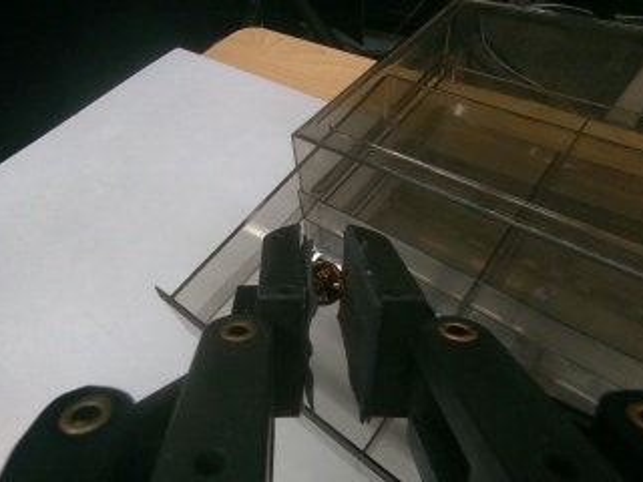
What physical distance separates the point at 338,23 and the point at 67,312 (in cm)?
150.4

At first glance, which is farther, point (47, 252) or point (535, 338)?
point (47, 252)

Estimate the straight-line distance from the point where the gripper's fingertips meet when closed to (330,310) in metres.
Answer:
0.130

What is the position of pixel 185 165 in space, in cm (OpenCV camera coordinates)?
(-10.3, -5.7, 32.2)

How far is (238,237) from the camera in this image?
0.151m

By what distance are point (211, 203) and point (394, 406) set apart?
0.238 m

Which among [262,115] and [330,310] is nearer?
[330,310]

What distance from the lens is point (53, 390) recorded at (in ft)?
0.719

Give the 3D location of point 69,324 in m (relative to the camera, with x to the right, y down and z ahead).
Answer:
(-0.148, 0.049, 0.243)

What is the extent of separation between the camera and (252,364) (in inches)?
2.46

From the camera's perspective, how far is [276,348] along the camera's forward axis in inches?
3.09

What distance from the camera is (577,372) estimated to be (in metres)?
0.147

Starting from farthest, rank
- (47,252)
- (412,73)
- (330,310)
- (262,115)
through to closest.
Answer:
(262,115), (47,252), (330,310), (412,73)

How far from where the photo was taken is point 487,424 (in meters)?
0.054

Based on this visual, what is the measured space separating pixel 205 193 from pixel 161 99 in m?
0.137

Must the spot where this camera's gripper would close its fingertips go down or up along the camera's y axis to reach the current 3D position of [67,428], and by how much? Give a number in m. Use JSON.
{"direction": "down", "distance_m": 0.017}

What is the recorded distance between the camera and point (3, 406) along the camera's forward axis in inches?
8.46

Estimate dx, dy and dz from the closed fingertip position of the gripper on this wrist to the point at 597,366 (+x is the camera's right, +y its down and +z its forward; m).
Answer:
(0.085, 0.031, 0.026)

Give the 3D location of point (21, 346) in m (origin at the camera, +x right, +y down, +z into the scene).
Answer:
(-0.174, 0.061, 0.236)

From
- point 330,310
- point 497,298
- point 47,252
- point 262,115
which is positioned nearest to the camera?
point 497,298

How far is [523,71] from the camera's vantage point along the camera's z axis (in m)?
0.226

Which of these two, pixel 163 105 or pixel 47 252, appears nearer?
pixel 47 252

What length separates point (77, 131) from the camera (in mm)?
362

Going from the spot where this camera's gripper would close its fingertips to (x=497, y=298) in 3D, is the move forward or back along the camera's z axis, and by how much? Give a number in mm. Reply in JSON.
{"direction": "forward", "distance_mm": 31}

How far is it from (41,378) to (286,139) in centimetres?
22.5

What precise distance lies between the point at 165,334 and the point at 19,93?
52.1 centimetres

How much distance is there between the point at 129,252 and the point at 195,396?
24.5 centimetres
